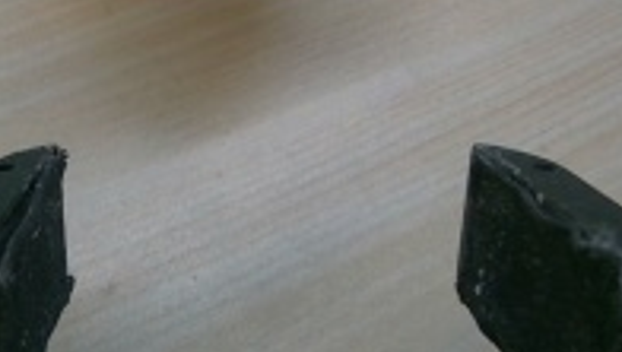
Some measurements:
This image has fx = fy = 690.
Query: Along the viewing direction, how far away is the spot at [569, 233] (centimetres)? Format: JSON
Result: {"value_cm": 8.1}
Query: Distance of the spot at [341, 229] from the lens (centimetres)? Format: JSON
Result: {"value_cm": 14.4}
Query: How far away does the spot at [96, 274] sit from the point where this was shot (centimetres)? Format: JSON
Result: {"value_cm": 12.5}
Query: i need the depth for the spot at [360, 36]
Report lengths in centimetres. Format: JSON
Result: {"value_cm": 17.0}
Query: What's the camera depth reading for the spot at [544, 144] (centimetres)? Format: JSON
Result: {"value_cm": 17.0}
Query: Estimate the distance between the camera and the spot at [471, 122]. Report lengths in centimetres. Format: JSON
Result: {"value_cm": 16.7}
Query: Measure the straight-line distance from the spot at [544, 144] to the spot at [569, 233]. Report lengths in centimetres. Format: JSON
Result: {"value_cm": 9.4}
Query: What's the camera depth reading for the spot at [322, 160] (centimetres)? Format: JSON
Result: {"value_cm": 15.1}
